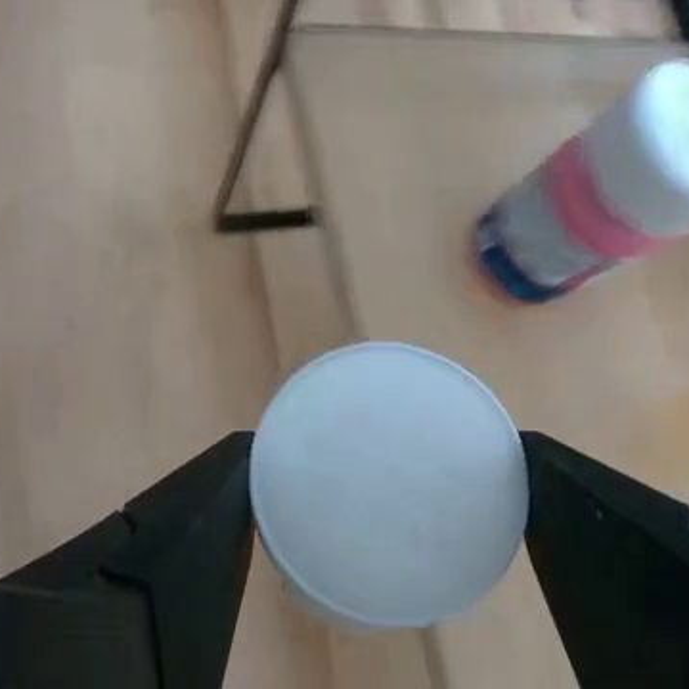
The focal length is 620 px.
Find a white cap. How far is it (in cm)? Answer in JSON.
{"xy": [387, 460], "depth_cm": 9.8}
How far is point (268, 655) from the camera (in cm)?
29.1
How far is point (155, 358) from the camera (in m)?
0.311
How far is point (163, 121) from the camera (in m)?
0.347
